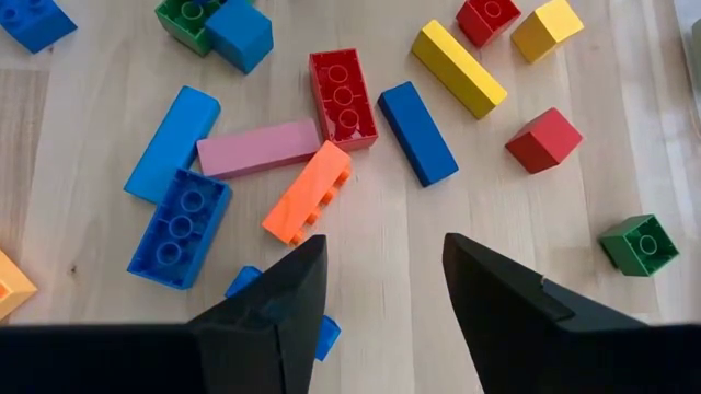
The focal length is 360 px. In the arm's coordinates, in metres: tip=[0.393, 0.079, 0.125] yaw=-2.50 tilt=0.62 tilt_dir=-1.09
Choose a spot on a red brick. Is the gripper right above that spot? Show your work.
Red brick: pixel (342, 97)
Where the gripper would land: (343, 273)
Error right in the picture ~ -0.004 m
Error up in the picture ~ 0.114 m
Picture right, in the arm's axes = (cos(yaw), sin(yaw)) = (cos(-2.50), sin(-2.50)) = (-0.801, -0.598)
Picture up, in the arm's axes = (-sin(yaw), cos(yaw)) = (0.598, -0.801)
Move = error right * picture right + error up * picture up = -0.004 * (-0.801, -0.598) + 0.114 * (0.598, -0.801) = (0.071, -0.089) m
Target = tip + move = (0.393, 0.079) + (0.071, -0.089) = (0.464, -0.010) m
Length of the move = sqrt(0.071**2 + (-0.089)**2) = 0.114 m
Lined up (within 0.02 m)? 0.114 >= 0.02, so no
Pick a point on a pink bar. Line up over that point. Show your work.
Pink bar: pixel (260, 148)
Where the gripper would land: (343, 273)
Error right in the picture ~ -0.055 m
Error up in the picture ~ 0.076 m
Picture right, in the arm's axes = (cos(yaw), sin(yaw)) = (cos(-2.50), sin(-2.50)) = (-0.801, -0.598)
Picture up, in the arm's axes = (-sin(yaw), cos(yaw)) = (0.598, -0.801)
Move = error right * picture right + error up * picture up = -0.055 * (-0.801, -0.598) + 0.076 * (0.598, -0.801) = (0.090, -0.028) m
Target = tip + move = (0.393, 0.079) + (0.090, -0.028) = (0.483, 0.051) m
Length of the move = sqrt(0.090**2 + (-0.028)**2) = 0.094 m
Lined up before the move (within 0.02 m)? 0.094 >= 0.02, so no
